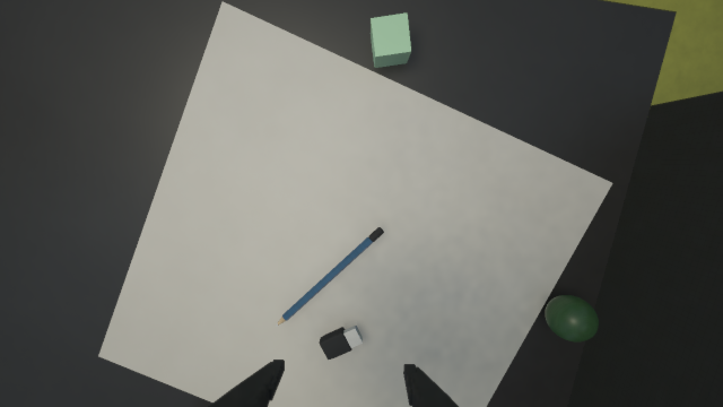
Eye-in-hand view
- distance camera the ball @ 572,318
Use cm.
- 25.5 cm
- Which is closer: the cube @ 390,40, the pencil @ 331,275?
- the cube
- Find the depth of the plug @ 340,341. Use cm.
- 28.6 cm
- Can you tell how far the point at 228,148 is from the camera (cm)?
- 27.5 cm
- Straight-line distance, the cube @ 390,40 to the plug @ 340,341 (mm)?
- 269 mm
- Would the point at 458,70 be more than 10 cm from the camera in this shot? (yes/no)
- yes
